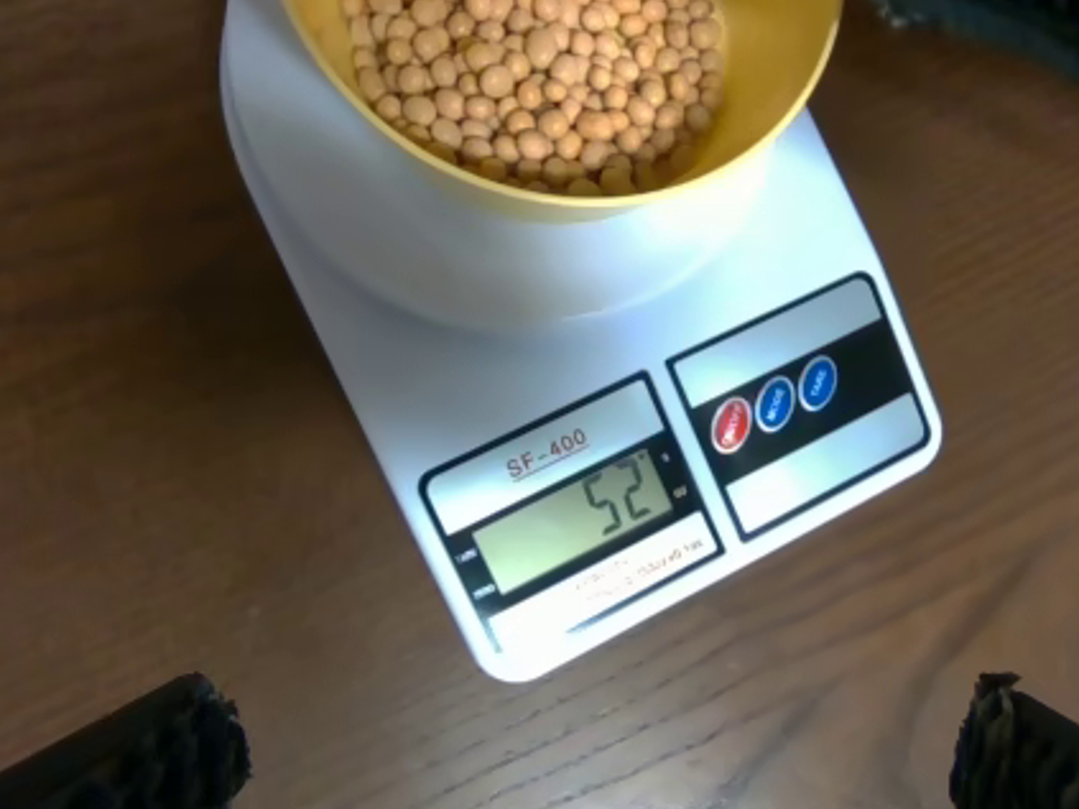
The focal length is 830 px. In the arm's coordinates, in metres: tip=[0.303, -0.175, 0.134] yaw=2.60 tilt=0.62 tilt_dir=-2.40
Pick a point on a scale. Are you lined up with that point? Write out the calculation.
Scale: at (529, 368)
Going straight down, the gripper lands at: (510, 633)
Error right in the image ≈ 0.002 m
Error up in the image ≈ 0.069 m
Image right, in the arm's axes = (cos(yaw), sin(yaw)) = (cos(2.60), sin(2.60)) = (-0.857, 0.516)
Image up, in the arm's axes = (-sin(yaw), cos(yaw)) = (-0.516, -0.857)
Move = error right × image right + error up × image up = 0.002 × (-0.857, 0.516) + 0.069 × (-0.516, -0.857) = (-0.037, -0.058) m
New position = tip + move = (0.303, -0.175) + (-0.037, -0.058) = (0.266, -0.233) m
Distance to move = √((-0.037)² + (-0.058)²) = 0.069 m
Lined up (within 0.02 m)? 0.069 ≥ 0.02, so no
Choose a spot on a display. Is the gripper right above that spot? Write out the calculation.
Display: at (582, 519)
Going straight down, the gripper lands at: (510, 633)
Error right in the image ≈ 0.018 m
Error up in the image ≈ 0.031 m
Image right, in the arm's axes = (cos(yaw), sin(yaw)) = (cos(2.60), sin(2.60)) = (-0.857, 0.516)
Image up, in the arm's axes = (-sin(yaw), cos(yaw)) = (-0.516, -0.857)
Move = error right × image right + error up × image up = 0.018 × (-0.857, 0.516) + 0.031 × (-0.516, -0.857) = (-0.031, -0.017) m
New position = tip + move = (0.303, -0.175) + (-0.031, -0.017) = (0.272, -0.192) m
Distance to move = √((-0.031)² + (-0.017)²) = 0.035 m
Lined up (within 0.02 m)? 0.035 ≥ 0.02, so no
